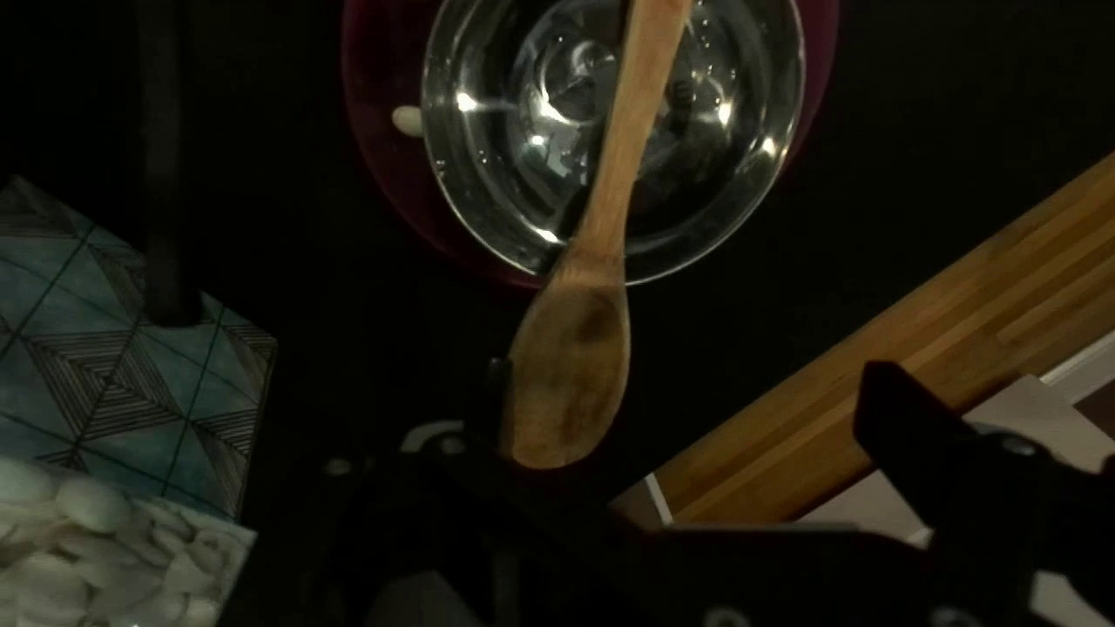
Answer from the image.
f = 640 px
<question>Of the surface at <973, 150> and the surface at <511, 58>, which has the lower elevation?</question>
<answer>The surface at <973, 150></answer>
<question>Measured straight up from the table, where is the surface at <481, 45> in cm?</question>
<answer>4.8 centimetres</answer>
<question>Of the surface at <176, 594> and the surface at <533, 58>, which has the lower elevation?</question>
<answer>The surface at <533, 58></answer>
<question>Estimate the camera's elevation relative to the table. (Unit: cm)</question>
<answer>25.2 centimetres</answer>
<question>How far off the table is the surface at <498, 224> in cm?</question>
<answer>5.8 centimetres</answer>
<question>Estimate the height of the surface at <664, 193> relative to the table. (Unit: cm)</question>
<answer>6.0 centimetres</answer>
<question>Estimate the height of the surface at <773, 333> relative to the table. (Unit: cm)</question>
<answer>0.0 centimetres</answer>
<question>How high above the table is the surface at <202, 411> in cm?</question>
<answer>6.2 centimetres</answer>
